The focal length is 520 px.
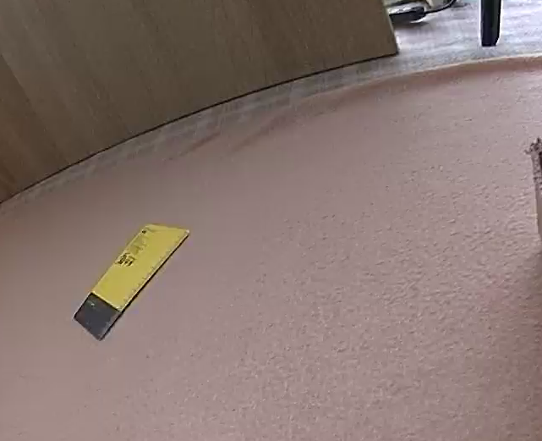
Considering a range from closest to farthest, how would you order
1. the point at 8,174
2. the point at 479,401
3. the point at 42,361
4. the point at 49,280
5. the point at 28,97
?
1. the point at 479,401
2. the point at 42,361
3. the point at 49,280
4. the point at 28,97
5. the point at 8,174

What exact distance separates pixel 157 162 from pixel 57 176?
0.183 meters

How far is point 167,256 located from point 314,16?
0.806ft

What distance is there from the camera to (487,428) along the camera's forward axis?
0.620 ft

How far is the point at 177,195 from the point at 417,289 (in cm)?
22.6

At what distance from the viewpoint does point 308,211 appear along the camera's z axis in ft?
1.092

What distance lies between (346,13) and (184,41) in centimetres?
15.0

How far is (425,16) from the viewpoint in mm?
486

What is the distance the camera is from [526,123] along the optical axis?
31.2 centimetres

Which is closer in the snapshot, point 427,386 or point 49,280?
point 427,386

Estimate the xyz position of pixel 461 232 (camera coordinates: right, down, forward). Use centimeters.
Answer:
(10.1, 0.3, 27.0)

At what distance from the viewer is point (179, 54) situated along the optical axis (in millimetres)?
487

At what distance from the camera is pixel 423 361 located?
0.737 ft

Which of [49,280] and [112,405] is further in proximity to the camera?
[49,280]

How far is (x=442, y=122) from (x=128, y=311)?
0.248m

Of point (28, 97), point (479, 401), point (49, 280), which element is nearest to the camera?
point (479, 401)

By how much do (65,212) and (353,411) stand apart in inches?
15.31

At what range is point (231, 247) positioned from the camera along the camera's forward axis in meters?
0.341

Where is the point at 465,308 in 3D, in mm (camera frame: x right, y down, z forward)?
(93, 39, 235)

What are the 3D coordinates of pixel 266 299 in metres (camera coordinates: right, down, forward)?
(-0.002, 0.045, 0.294)

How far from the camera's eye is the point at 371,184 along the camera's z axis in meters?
0.327

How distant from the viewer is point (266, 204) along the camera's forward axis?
0.357 m

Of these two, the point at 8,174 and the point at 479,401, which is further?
the point at 8,174
